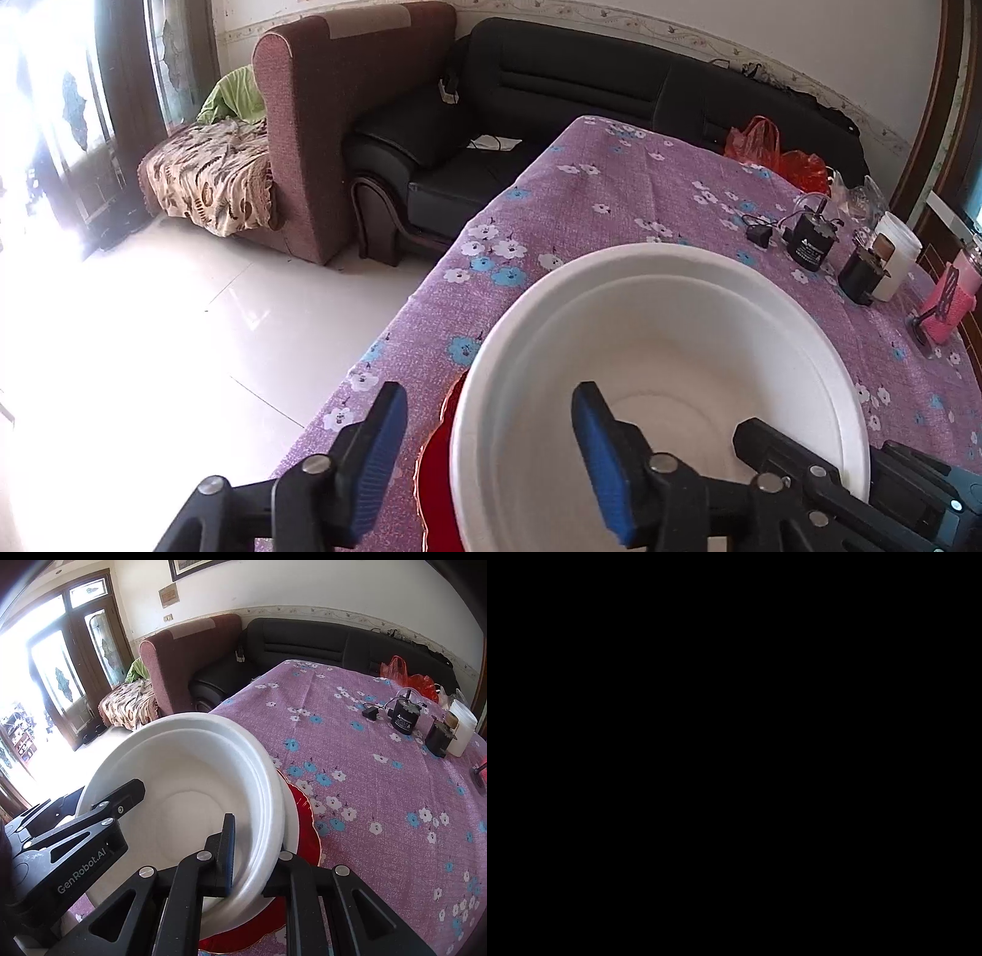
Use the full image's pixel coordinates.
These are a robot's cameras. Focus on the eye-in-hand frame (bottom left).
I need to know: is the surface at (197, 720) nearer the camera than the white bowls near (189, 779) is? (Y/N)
Y

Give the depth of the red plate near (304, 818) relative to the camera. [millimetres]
154

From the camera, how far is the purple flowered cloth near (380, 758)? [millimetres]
237

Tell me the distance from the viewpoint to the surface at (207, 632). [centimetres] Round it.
111

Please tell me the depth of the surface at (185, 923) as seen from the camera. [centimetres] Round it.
4

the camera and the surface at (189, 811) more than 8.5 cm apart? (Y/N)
Y

